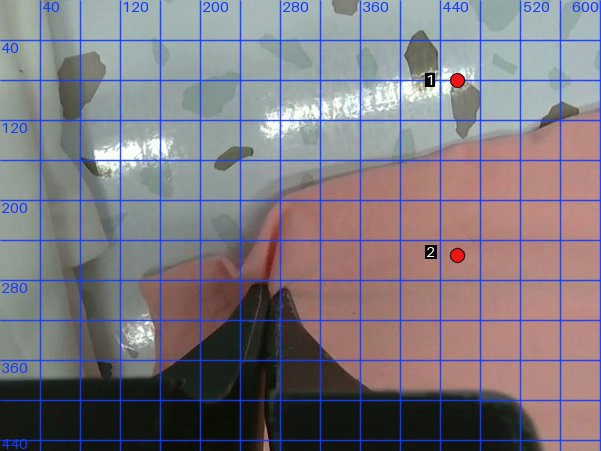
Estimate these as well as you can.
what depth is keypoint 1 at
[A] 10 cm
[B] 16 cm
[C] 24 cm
B

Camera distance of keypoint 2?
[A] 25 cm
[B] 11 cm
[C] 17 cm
C

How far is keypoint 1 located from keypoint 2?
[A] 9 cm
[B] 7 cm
B

